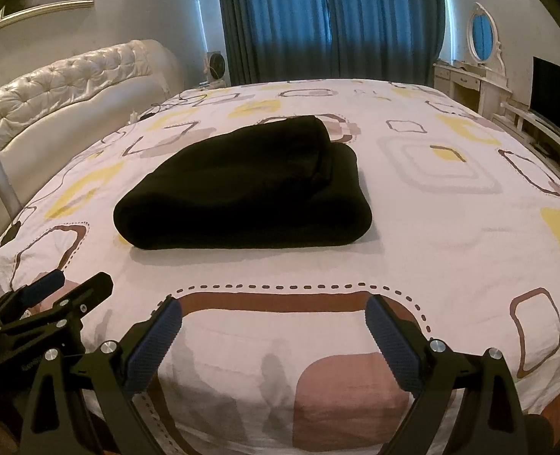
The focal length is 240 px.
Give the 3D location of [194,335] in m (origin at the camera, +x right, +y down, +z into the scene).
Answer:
(-0.072, 0.091, 0.175)

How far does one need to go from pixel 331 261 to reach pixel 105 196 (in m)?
0.479

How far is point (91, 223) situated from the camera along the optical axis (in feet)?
1.088

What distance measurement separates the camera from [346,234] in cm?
23.4

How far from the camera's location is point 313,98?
0.812 m

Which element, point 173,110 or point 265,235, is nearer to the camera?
point 265,235

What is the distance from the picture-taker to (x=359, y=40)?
208.6cm

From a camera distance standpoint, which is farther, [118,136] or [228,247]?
[118,136]

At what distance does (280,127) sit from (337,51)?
290.9 cm

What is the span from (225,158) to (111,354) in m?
0.270

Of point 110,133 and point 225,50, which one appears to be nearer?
point 110,133

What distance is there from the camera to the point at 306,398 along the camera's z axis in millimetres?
131

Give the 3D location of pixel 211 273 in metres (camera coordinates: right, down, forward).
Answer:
(-0.068, 0.046, 0.226)

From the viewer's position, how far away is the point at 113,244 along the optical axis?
28.0 centimetres

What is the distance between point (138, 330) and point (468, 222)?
35.6 cm

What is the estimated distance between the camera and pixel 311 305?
189 mm

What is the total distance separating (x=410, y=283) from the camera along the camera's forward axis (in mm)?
193

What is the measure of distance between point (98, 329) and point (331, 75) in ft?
10.348

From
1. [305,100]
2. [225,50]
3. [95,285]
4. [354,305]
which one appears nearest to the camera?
[95,285]

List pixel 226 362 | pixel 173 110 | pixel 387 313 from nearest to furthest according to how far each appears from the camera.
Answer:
1. pixel 387 313
2. pixel 226 362
3. pixel 173 110

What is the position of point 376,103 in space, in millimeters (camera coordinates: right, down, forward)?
(361, -465, 737)

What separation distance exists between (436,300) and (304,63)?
3.065 meters

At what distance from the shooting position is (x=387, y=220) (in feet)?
0.856
